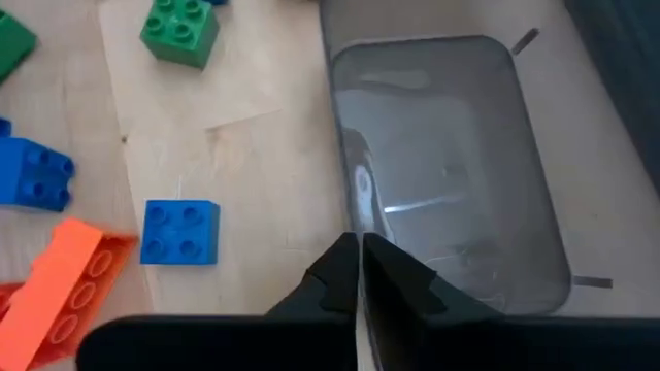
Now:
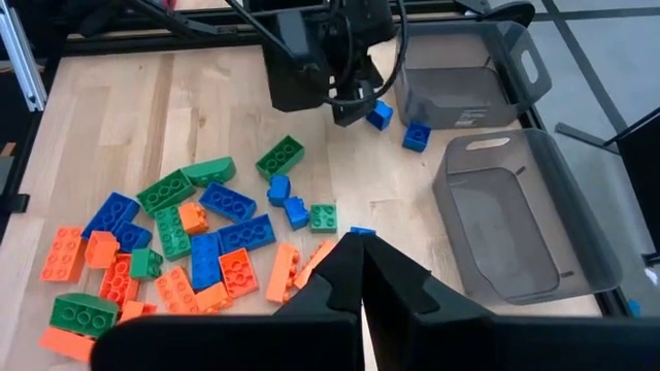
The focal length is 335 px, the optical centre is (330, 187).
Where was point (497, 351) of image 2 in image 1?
on the gripper
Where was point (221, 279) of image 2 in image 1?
out of view
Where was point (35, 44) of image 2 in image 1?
out of view
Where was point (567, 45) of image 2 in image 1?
out of view
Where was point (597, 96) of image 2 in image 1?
out of view
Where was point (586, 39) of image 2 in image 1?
out of view
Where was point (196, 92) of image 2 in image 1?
out of view
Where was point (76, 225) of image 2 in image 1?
out of view
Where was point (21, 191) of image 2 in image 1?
out of view
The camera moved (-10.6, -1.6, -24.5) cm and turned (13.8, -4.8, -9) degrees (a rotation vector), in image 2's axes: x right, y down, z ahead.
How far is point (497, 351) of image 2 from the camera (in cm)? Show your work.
Same point in image 1: it moves with the camera, so can't triangulate
Depth ≈ 3.7 cm
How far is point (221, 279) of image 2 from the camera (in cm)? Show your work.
Same point in image 1: out of view, so can't triangulate
Depth ≈ 38.1 cm
